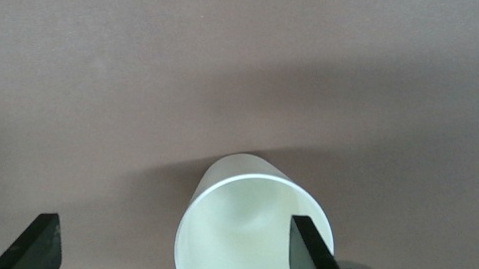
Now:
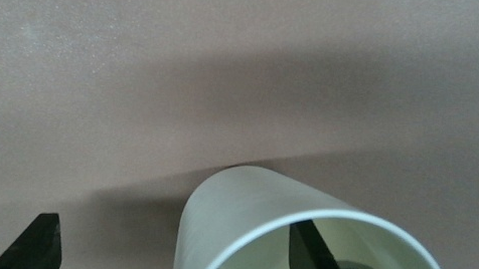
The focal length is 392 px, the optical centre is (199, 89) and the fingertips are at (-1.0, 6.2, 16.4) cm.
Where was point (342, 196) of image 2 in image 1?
[307, 177]
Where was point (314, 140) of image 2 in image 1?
[291, 133]
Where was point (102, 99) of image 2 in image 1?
[148, 108]
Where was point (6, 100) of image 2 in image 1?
[84, 108]
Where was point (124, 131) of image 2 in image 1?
[162, 129]
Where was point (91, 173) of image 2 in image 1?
[139, 158]
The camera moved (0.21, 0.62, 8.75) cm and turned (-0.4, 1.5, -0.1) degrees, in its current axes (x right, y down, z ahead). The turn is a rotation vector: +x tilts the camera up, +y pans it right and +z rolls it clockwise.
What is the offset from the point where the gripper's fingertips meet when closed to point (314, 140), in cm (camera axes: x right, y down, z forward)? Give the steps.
In image 1: (291, 133)
Lens distortion: small
Without the rotation = (291, 133) rotated by (0.4, -1.5, 0.1) degrees = (280, 130)
Disparity in x = 280 - 314 = -34 px
Pixels from centre = 280 - 199 = 81 px
Depth = (focal length × move right - pixels from centre × move ahead) / disparity = (392 × 0.21 - 81 × 8.75) / (-34) = (82.32 - 708.75) / (-34) = -626.43 / (-34) = 18.4 cm
Right of the camera = (x - centre x) × depth / focal length = (314 - 199) × 18.4 / 392 = 5.4 cm
Down from the camera = (y - centre y) × depth / focal length = (140 - 89) × 18.4 / 392 = 2.4 cm
From the fingertips = (right, down, depth) - fingertips = (5.4, 2.4, 18.4) - (-1.0, 6.2, 16.4) = (6.4, -3.8, 2.0) cm
If I closed now, would that point be between the fingertips? no
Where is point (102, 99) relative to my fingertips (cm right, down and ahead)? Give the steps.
In image 1: (148, 108)
Lens distortion: small
Without the rotation = (148, 108) rotated by (0.4, -1.5, 0.1) degrees = (138, 105)
Disparity in x = 138 - 102 = 36 px
Pixels from centre = 138 - 199 = -61 px
Depth = (focal length × move right - pixels from centre × move ahead) / disparity = (392 × 0.21 - (-61) × 8.75) / 36 = (82.32 - (-533.75)) / 36 = 616.07 / 36 = 17.1 cm
Right of the camera = (x - centre x) × depth / focal length = (102 - 199) × 17.1 / 392 = -4.2 cm
Down from the camera = (y - centre y) × depth / focal length = (99 - 89) × 17.1 / 392 = 0.4 cm
From the fingertips = (right, down, depth) - fingertips = (-4.2, 0.4, 17.1) - (-1.0, 6.2, 16.4) = (-3.2, -5.8, 0.7) cm
If I closed now, would that point be between the fingertips? no
